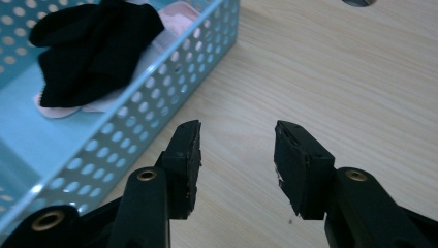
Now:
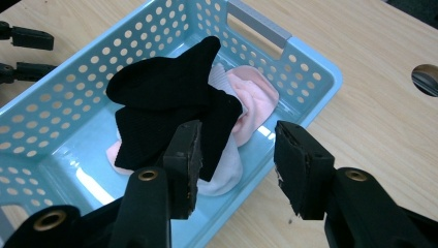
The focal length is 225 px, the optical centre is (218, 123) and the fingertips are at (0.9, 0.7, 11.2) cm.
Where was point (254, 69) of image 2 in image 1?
[183, 3]
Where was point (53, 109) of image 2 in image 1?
out of view
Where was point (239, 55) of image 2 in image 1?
out of view
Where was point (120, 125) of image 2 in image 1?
[45, 69]
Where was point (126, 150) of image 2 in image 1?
[51, 90]
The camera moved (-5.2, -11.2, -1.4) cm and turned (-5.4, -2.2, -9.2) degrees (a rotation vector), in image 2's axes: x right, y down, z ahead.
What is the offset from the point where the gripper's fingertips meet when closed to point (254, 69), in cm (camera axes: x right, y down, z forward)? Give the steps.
Same point in image 1: (183, 3)
Lens distortion: small
Without the rotation = (183, 3) rotated by (5.4, 2.2, 9.2) degrees = (212, -29)
Disparity in y = -29 - 69 = -98 px
Pixels from centre = -29 - 123 = -152 px
Depth = (focal length * move down - pixels from centre * move ahead) / disparity = (225 * (-11.2) - (-152) * (-1.4)) / (-98) = (-2520 - 212.8) / (-98) = -2732.8 / (-98) = 27.9 cm
Right of the camera = (x - centre x) * depth / focal length = (254 - 218) * 27.9 / 225 = 4.5 cm
Down from the camera = (y - centre y) * depth / focal length = (69 - 123) * 27.9 / 225 = -6.7 cm
From the fingertips = (right, down, depth) - fingertips = (4.5, -6.7, 27.9) - (0.9, 0.7, 11.2) = (3.6, -7.4, 16.7) cm
If I closed now, would that point be between the fingertips? no
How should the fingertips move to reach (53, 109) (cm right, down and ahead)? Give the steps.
Same point in image 1: out of view, so can't triangulate
Estimated depth ≈ 23.2 cm
Right of the camera ≈ -17.2 cm
Down from the camera ≈ -1.5 cm
From the fingertips = (right, down, depth) - fingertips = (-17.2, -1.5, 23.2) - (0.9, 0.7, 11.2) = (-18.1, -2.2, 12.0) cm
If I closed now, would that point be between the fingertips? no
